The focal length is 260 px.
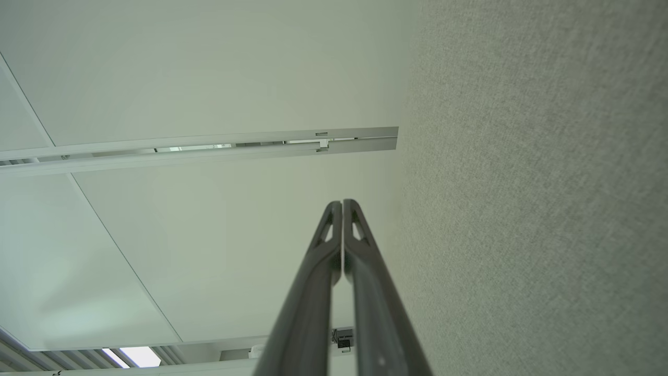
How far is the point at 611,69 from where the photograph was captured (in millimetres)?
105

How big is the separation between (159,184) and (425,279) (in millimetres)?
839

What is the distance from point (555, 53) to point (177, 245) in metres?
1.11

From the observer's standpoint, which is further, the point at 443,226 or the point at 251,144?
the point at 251,144

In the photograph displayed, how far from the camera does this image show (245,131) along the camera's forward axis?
2.424 feet

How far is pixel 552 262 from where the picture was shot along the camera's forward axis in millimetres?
141

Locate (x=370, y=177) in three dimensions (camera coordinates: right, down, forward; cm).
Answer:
(12.6, -2.4, 84.8)

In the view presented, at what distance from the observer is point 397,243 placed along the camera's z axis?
16.47 inches

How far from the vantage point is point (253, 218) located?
2.959ft

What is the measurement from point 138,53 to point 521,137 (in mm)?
807

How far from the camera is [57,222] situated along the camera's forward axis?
84.8 centimetres

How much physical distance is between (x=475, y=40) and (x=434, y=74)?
7.1 centimetres

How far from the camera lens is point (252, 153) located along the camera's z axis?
30.46 inches

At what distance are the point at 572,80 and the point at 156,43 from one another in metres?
0.79

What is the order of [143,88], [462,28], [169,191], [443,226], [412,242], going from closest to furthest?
1. [462,28]
2. [443,226]
3. [412,242]
4. [143,88]
5. [169,191]

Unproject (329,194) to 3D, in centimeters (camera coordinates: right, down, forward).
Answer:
(-1.2, 3.0, 86.7)

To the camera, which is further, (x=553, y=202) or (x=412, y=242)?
(x=412, y=242)

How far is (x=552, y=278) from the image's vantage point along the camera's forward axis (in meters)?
0.14

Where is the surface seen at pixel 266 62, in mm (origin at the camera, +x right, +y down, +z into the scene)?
(-166, -309, 648)

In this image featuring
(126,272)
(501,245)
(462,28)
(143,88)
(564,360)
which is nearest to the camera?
(564,360)

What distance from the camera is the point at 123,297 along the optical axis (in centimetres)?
106.9

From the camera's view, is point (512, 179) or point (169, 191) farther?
point (169, 191)

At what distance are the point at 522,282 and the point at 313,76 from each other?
64.0 cm
